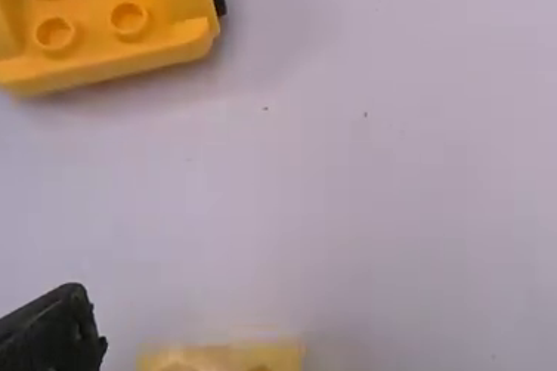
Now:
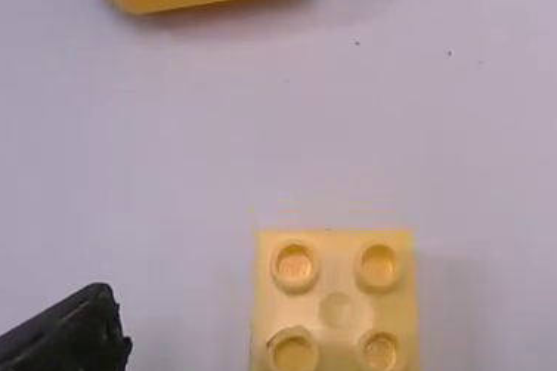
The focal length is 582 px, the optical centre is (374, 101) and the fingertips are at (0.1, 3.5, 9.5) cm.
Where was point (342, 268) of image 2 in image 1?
out of view
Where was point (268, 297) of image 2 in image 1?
out of view
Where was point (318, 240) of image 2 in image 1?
[198, 362]
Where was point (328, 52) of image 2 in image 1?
[235, 121]
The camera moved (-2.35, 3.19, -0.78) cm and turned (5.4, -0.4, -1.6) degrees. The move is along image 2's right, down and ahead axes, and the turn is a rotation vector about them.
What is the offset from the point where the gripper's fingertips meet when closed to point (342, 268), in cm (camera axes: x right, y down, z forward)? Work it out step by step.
Same point in image 1: out of view, so can't triangulate
Depth by eye ≈ 11.1 cm
Right of the camera = (x - centre x) · depth / focal length = (342 - 374) · 11.1 / 582 = -0.6 cm
Down from the camera = (y - centre y) · depth / focal length = (268 - 101) · 11.1 / 582 = 3.2 cm
Offset = (right, down, depth) - fingertips = (-0.6, 3.2, 11.1) - (0.1, 3.5, 9.5) = (-0.7, -0.3, 1.6) cm
Between the fingers? no
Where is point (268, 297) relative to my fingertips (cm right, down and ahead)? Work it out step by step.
Same point in image 1: out of view, so can't triangulate
Depth by eye ≈ 10.8 cm
Right of the camera = (x - centre x) · depth / focal length = (268 - 374) · 10.8 / 582 = -2.0 cm
Down from the camera = (y - centre y) · depth / focal length = (297 - 101) · 10.8 / 582 = 3.6 cm
Offset = (right, down, depth) - fingertips = (-2.0, 3.6, 10.8) - (0.1, 3.5, 9.5) = (-2.1, 0.1, 1.3) cm
Between the fingers? maybe
